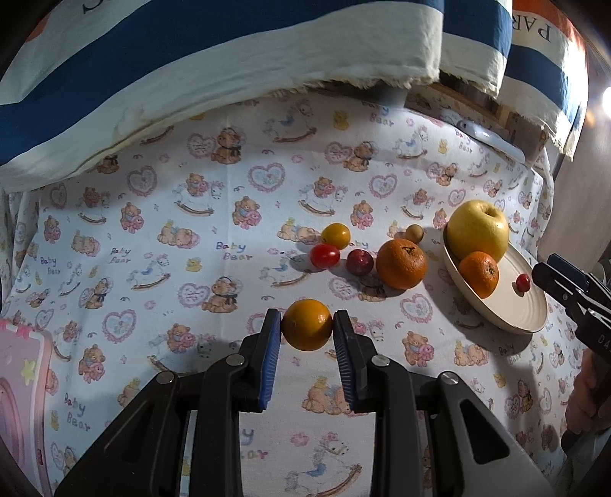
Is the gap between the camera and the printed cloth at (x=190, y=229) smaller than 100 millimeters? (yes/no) No
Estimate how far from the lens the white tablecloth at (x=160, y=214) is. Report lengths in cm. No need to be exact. Estimated at 21 centimeters.
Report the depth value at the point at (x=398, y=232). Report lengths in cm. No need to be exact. Close to 28 centimeters.
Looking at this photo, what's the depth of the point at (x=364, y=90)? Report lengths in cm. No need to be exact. It's about 19 centimeters away.
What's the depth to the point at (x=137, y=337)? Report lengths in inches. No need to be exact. Estimated at 6 inches.
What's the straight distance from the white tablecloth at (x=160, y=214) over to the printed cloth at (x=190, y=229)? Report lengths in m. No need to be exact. approx 0.04 meters
